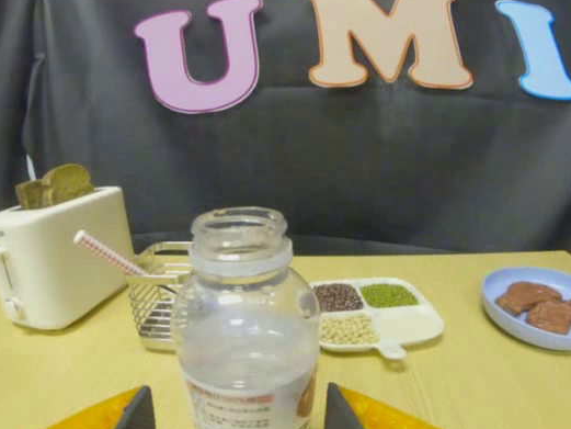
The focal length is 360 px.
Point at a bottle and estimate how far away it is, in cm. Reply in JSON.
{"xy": [249, 361], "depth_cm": 12.1}
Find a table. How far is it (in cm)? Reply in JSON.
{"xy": [525, 405], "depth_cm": 20.0}
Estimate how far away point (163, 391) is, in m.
0.283
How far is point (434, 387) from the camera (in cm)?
25.0
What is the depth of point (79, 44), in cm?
75.2
